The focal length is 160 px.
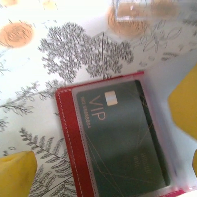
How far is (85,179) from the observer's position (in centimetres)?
11.6

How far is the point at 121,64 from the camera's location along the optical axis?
5.74 inches

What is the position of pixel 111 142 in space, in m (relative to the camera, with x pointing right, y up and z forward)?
(0.010, -0.033, 0.121)

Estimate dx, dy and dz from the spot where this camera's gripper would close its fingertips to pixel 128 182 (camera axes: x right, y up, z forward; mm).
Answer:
(12, -27, 21)

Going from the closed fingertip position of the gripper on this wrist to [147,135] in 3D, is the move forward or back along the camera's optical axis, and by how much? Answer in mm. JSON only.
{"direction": "forward", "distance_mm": 29}

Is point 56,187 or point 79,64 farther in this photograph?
point 79,64

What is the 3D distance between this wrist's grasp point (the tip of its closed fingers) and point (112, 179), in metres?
0.03

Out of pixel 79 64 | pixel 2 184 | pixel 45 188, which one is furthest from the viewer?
pixel 79 64

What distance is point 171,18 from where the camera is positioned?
0.524 feet

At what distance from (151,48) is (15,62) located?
126 mm

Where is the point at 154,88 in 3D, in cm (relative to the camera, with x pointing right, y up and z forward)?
(4.7, 0.9, 13.3)

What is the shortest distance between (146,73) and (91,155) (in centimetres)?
8.1

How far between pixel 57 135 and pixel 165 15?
15.7 cm

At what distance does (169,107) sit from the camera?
76mm

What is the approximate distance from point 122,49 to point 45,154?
11.2 cm

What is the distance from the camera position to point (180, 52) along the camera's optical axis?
5.90 inches

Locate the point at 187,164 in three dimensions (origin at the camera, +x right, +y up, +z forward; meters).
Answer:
(0.070, -0.052, 0.120)

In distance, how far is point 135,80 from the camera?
0.437 ft

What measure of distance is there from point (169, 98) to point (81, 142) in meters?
0.07

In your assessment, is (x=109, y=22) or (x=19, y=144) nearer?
(x=19, y=144)

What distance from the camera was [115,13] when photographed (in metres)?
0.16

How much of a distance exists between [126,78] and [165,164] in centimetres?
7.4

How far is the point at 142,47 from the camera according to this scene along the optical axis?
15.1 centimetres

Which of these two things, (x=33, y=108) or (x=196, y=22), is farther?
(x=196, y=22)

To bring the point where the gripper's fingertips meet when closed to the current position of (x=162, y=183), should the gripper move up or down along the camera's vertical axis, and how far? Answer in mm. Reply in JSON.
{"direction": "down", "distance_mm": 29}

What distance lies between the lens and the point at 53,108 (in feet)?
0.45

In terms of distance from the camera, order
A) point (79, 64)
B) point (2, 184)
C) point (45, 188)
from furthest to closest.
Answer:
point (79, 64)
point (45, 188)
point (2, 184)
